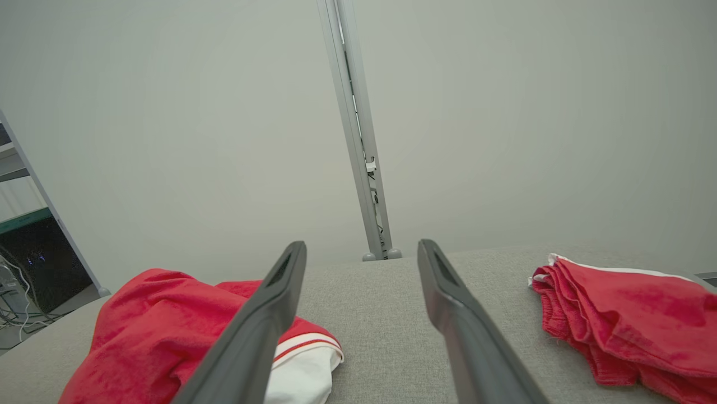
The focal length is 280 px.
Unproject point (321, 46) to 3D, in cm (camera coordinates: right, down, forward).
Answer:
(-8.0, -34.9, 61.7)

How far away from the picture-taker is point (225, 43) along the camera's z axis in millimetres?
635

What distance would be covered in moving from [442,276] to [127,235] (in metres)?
1.068

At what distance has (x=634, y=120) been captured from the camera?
1.868 feet

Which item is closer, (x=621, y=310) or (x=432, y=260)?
(x=432, y=260)

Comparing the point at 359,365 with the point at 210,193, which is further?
the point at 210,193

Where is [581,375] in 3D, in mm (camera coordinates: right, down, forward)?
(174, 134, 206)

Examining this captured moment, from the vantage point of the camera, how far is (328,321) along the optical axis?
0.327 m

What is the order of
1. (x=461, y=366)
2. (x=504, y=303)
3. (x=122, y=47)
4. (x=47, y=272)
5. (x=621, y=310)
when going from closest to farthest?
1. (x=461, y=366)
2. (x=621, y=310)
3. (x=504, y=303)
4. (x=122, y=47)
5. (x=47, y=272)

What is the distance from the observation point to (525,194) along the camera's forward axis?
2.168 ft

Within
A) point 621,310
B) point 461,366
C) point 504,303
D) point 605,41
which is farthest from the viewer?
point 605,41

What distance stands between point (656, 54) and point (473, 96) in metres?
0.368

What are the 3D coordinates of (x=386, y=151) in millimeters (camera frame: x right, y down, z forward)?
(72, -124, 682)

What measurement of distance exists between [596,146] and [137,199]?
1.201 meters

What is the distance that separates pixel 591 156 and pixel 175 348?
81.3 centimetres

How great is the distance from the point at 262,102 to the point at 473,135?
1.671 feet

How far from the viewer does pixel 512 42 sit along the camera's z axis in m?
0.566

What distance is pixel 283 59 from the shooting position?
2.075 feet

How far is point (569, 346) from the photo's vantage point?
0.761ft

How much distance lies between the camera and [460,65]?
0.595 meters

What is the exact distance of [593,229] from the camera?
66.1 centimetres

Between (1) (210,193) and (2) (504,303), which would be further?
(1) (210,193)

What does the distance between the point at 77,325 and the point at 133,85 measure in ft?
1.869
